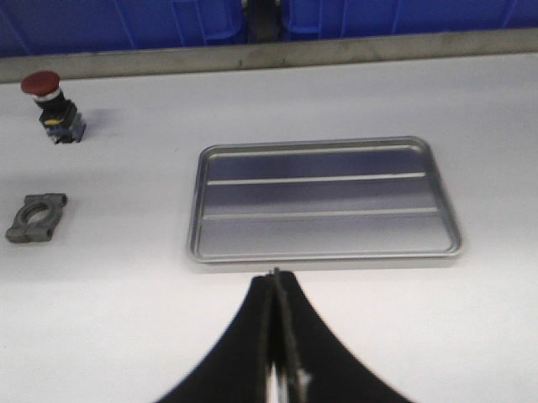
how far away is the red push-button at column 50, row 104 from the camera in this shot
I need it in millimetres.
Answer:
426 millimetres
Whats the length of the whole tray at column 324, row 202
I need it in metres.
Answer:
0.234 metres
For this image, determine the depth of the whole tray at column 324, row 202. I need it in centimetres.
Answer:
38.1 centimetres
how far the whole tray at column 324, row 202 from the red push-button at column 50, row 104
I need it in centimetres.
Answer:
29.6 centimetres
